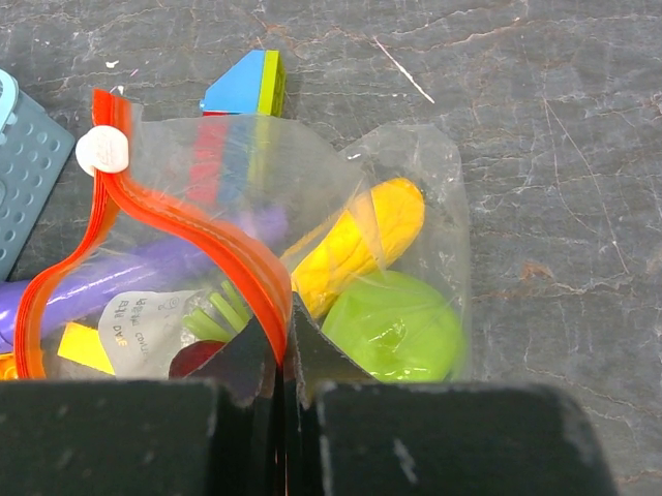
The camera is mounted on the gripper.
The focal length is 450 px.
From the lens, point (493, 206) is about 312 mm away.
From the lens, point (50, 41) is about 352 mm away.
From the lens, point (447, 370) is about 263 mm away.
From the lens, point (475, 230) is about 310 mm away.
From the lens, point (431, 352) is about 258 mm away.
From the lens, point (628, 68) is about 325 mm away.
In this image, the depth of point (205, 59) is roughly 341 mm.
